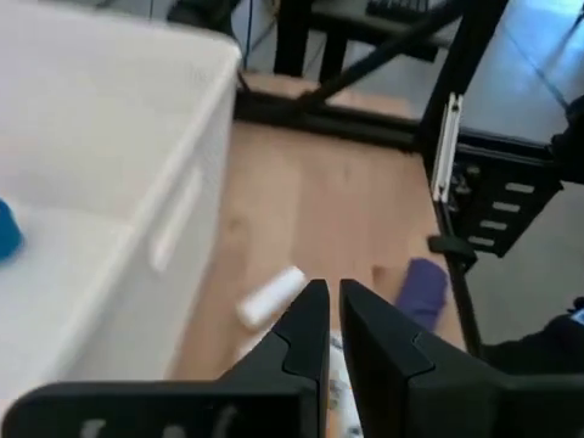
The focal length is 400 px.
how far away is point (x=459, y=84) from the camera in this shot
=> 53.4 cm
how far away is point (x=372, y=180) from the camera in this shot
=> 54.3 cm
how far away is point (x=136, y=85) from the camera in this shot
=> 31.9 cm
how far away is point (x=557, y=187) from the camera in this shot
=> 64.3 cm
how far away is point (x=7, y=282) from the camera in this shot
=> 34.5 cm
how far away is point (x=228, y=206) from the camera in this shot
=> 46.4 cm
